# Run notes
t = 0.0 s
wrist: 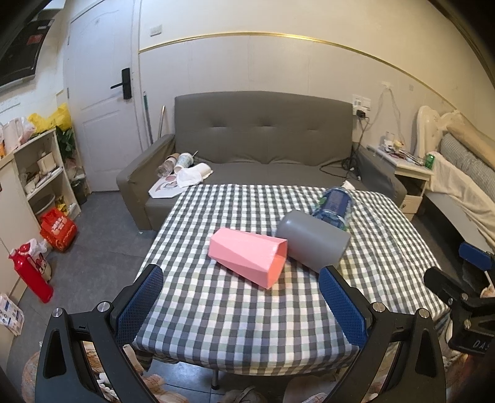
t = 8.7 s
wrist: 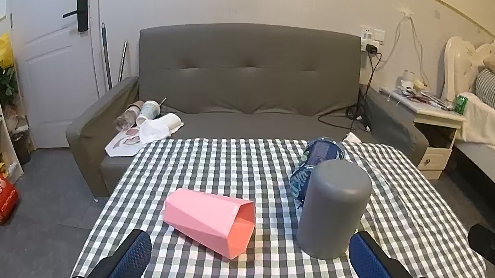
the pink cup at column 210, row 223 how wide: ~2.2 inches
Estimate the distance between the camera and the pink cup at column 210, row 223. ~9.3 inches
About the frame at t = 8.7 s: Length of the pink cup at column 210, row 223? ~4.3 inches
